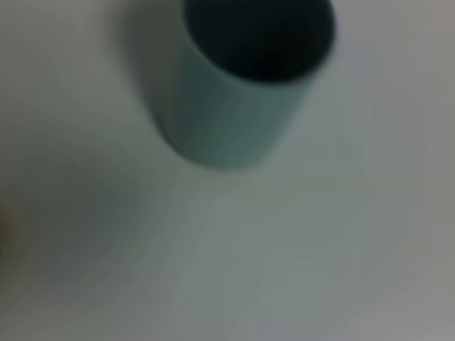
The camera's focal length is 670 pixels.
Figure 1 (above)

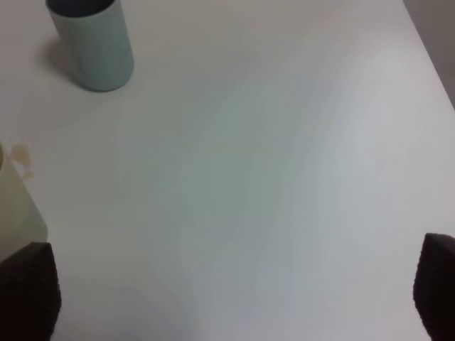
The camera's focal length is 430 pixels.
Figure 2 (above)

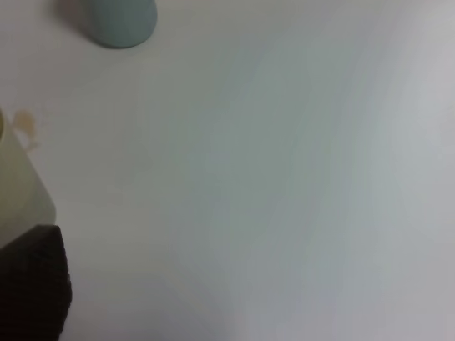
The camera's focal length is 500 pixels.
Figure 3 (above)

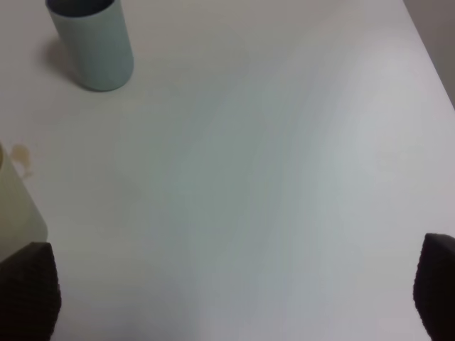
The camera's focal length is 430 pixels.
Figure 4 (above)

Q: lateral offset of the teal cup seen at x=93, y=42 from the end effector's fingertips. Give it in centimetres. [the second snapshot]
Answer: My estimate is 12.8 centimeters left.
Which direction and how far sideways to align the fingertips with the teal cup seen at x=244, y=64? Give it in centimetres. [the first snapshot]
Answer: For the teal cup seen at x=244, y=64: 1.2 centimeters right.
